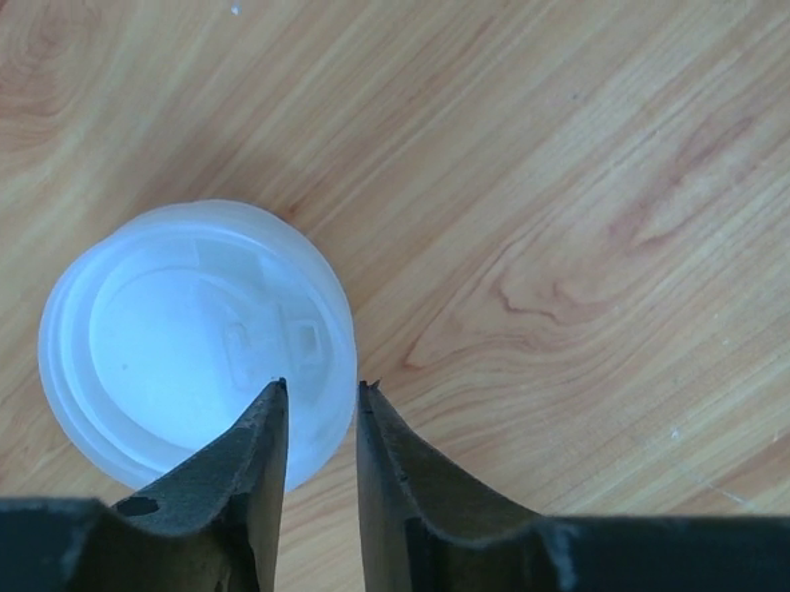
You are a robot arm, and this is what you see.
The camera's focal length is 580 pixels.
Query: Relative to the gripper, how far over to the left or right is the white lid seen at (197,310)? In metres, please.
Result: Roughly 0.035 m to the left.
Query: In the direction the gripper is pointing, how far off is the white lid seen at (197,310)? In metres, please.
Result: 0.024 m from the fingertips.
